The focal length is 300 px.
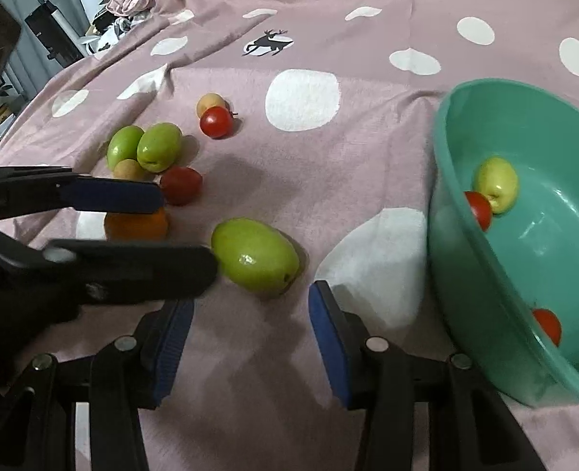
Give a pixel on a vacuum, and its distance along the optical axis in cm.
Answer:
(46, 20), 68.1 cm

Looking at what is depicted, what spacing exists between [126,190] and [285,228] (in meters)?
0.096

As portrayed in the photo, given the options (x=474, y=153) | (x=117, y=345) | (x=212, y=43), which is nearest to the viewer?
(x=117, y=345)

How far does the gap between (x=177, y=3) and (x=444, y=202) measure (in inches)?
26.97

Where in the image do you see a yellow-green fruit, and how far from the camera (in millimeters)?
(495,184), 158 millimeters

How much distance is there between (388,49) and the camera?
31.3 cm

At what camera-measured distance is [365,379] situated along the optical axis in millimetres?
71

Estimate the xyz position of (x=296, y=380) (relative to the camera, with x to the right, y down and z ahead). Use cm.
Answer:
(0.5, 6.7, 12.4)

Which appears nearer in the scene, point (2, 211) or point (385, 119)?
point (2, 211)

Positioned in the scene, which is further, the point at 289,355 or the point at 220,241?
the point at 220,241

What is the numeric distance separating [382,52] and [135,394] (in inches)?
15.89

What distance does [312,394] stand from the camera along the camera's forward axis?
0.117 m

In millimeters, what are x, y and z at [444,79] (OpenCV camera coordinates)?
(186, -173, 272)

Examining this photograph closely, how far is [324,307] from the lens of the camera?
0.333ft

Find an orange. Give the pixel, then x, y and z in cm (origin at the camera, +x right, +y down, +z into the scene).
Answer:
[135,224], at (-9.1, -0.5, 15.8)

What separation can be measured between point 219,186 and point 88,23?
59.78 inches

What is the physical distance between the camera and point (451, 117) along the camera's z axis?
135 mm

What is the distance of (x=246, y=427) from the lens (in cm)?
11.0

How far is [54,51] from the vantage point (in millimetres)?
835

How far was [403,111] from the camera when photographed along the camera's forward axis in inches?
8.10
